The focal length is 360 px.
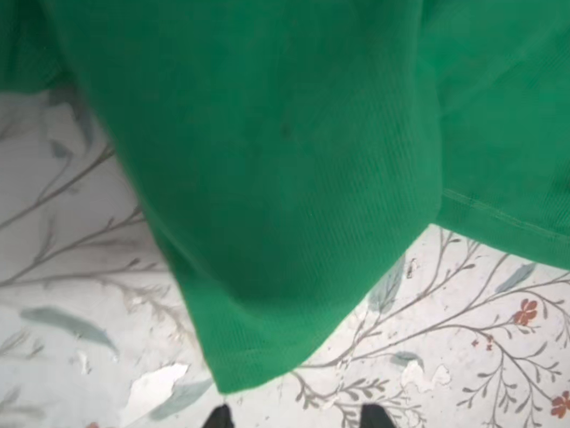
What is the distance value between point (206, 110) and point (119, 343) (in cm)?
9.0

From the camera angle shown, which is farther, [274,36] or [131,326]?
[131,326]

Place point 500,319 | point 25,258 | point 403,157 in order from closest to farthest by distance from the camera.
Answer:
point 403,157 → point 25,258 → point 500,319

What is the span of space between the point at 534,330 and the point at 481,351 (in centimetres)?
3.5

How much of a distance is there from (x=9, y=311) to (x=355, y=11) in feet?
0.49

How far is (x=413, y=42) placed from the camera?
10.8 cm

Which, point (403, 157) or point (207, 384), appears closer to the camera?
point (403, 157)

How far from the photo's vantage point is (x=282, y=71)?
113 millimetres

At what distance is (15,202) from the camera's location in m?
0.13

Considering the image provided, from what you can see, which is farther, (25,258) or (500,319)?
(500,319)

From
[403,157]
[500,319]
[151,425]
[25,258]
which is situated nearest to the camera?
[403,157]

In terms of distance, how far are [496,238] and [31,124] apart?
0.634ft

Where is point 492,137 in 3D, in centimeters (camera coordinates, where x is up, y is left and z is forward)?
(3.0, -8.9, 15.1)

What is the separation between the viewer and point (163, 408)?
0.496 feet

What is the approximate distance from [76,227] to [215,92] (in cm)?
6.7

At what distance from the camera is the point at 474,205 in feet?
0.53

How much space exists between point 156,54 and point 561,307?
0.23m

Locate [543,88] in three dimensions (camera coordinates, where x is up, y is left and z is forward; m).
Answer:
(0.048, -0.106, 0.144)

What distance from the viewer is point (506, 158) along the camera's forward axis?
0.515 feet

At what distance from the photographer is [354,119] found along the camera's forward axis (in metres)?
0.11

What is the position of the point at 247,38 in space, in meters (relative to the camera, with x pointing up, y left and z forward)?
(0.050, 0.011, 0.112)

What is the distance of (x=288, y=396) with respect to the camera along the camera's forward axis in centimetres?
16.5

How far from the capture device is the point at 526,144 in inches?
6.16
